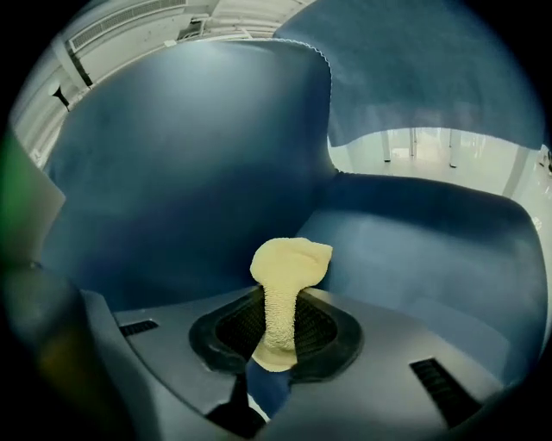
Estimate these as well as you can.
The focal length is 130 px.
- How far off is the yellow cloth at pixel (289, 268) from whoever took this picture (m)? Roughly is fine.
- Looks like 0.10 m.
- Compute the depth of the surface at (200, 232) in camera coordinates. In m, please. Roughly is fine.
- It's 0.13 m away.
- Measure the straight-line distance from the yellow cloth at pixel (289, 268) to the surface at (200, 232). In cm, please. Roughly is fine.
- About 10 cm.
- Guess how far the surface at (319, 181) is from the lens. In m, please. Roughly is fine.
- Around 0.22 m.
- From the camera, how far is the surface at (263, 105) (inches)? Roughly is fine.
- 5 in from the camera.
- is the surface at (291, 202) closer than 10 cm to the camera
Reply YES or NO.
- NO
